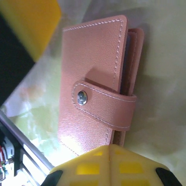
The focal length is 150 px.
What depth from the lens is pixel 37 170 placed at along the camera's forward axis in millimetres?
230

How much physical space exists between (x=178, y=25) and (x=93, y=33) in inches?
2.12

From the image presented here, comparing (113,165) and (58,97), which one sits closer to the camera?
(113,165)

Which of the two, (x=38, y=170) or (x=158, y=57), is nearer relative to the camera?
(x=158, y=57)

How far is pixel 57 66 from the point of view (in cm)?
17.0

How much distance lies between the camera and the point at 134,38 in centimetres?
9.3

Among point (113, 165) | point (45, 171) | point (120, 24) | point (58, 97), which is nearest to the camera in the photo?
point (113, 165)

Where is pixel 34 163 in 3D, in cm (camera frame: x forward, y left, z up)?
(23.7, 8.9, -10.7)

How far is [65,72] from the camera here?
0.131 m

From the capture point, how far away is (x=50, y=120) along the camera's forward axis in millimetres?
190

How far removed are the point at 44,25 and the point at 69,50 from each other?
0.050m

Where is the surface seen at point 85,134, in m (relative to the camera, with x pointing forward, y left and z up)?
(0.115, 0.005, -0.032)

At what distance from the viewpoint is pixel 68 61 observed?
12.7 cm

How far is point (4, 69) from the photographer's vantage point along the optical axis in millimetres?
67

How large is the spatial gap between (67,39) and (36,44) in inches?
2.39

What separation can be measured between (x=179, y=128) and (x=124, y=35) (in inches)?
2.52

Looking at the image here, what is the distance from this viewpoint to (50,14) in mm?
80
